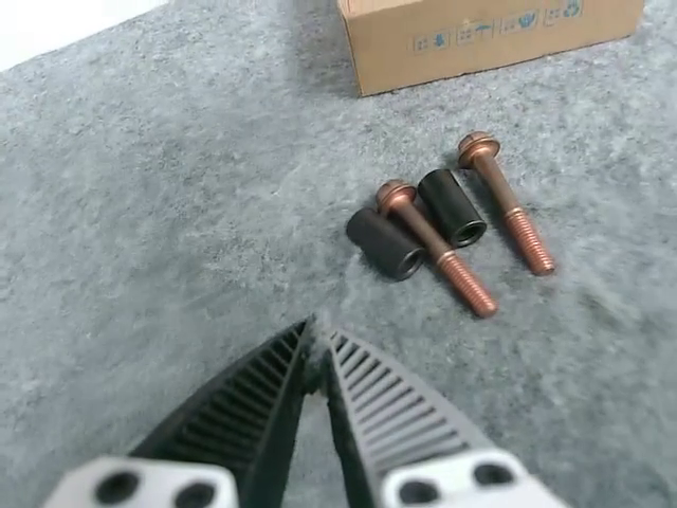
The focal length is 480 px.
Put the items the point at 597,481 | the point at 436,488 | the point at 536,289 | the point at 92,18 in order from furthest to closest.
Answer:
1. the point at 92,18
2. the point at 536,289
3. the point at 597,481
4. the point at 436,488

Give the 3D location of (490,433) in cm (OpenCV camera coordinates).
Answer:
(5.4, 6.4, 17.1)

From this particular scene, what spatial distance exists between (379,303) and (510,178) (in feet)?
0.29

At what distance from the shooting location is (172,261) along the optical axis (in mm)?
243

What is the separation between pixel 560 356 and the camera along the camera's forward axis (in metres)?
0.18

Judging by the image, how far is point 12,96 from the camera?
364 mm

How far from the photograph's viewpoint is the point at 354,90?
283 millimetres

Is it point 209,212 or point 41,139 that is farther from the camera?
point 41,139

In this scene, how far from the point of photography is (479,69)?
26.7cm

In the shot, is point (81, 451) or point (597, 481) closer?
point (597, 481)

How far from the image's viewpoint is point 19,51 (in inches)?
15.08

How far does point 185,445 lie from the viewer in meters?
0.08

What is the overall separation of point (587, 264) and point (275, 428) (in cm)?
15.6

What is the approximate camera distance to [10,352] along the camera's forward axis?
0.23 m

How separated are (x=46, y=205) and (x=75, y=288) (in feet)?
0.24

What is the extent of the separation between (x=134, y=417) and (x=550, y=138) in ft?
0.75

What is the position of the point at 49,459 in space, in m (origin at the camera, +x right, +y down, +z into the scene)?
(-0.122, 0.087, 0.201)

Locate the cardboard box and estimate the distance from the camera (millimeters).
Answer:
[455, 66], 264 millimeters
